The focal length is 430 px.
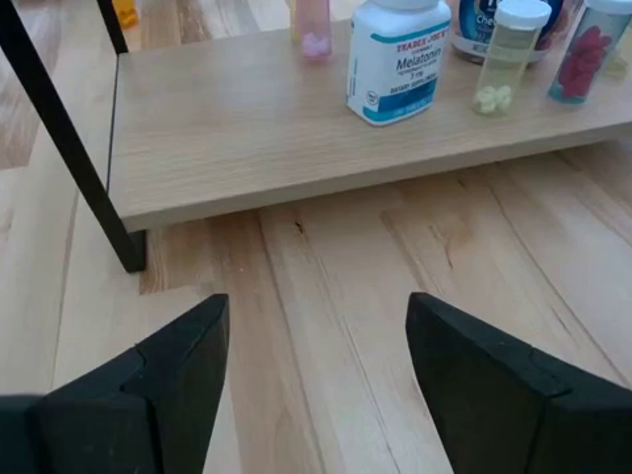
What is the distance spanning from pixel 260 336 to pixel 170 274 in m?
0.069

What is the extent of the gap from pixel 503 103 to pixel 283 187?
5.89 inches

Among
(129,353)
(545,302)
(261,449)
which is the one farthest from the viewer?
(545,302)

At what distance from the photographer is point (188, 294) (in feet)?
0.796

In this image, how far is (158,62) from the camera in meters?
0.331

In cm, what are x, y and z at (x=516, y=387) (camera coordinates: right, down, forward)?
(3.0, 2.2, 6.6)

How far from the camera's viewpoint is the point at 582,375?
0.068 m

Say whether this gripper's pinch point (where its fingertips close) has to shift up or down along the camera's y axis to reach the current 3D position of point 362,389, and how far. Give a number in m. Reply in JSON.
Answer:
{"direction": "down", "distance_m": 0.054}

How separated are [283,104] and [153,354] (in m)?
0.245

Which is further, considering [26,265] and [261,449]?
[26,265]

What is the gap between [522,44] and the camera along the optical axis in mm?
245

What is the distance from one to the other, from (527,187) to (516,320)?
0.363 feet

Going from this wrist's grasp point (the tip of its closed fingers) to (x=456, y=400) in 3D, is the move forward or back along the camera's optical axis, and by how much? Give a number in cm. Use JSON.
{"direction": "back", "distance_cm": 2.6}

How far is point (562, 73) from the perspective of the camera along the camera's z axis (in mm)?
282

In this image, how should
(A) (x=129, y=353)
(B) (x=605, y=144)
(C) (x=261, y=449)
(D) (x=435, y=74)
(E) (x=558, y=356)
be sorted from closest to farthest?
(A) (x=129, y=353) → (C) (x=261, y=449) → (E) (x=558, y=356) → (D) (x=435, y=74) → (B) (x=605, y=144)

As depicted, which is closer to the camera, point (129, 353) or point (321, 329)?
point (129, 353)

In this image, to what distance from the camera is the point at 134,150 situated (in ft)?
0.844

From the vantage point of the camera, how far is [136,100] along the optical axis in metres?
0.295

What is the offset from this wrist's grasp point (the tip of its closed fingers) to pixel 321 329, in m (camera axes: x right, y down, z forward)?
(0.000, 0.030, 0.120)

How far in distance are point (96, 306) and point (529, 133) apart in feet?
0.897

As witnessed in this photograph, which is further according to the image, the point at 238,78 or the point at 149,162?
the point at 238,78

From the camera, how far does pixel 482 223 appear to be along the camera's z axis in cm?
28.2

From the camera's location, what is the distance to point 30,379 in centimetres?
20.7

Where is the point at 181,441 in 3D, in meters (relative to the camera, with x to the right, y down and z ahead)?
(-0.023, 0.035, 0.072)

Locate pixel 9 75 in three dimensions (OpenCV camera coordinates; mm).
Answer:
(-310, -163, 412)

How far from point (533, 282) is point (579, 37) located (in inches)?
5.80

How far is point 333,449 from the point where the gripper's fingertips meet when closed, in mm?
110
